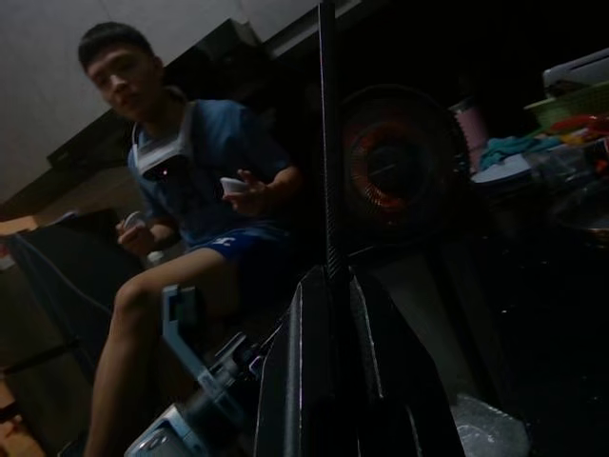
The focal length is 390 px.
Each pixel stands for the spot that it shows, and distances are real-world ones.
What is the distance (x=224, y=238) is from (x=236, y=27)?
67.2 cm

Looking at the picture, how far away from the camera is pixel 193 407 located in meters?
0.253

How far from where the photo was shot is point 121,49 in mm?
1011

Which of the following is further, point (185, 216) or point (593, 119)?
point (185, 216)

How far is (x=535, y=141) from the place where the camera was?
86.1cm

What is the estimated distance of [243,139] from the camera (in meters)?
1.089

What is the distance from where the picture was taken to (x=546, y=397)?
12.12 inches

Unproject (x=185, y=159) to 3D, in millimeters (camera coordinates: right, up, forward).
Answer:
(-347, 171, 1117)

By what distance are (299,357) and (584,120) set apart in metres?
0.972

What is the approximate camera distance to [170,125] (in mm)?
1119

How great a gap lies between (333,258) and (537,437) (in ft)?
0.927

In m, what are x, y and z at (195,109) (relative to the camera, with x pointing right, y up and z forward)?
(-0.316, 0.317, 1.118)

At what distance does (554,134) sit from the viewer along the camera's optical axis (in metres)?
0.875

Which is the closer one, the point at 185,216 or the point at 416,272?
the point at 416,272

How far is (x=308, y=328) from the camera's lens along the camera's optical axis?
0.075 meters

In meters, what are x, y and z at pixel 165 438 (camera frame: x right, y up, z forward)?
(-0.091, -0.143, 0.248)

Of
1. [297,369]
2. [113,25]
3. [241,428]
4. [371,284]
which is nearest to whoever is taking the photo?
[297,369]

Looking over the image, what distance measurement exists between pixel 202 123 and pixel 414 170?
2.092ft

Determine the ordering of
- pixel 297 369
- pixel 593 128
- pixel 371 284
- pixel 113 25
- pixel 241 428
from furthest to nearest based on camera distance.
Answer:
pixel 113 25, pixel 593 128, pixel 241 428, pixel 371 284, pixel 297 369

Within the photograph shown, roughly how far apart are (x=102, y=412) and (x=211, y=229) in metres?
0.546

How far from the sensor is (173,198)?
1192mm

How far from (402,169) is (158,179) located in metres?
0.751

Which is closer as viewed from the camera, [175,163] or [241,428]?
[241,428]
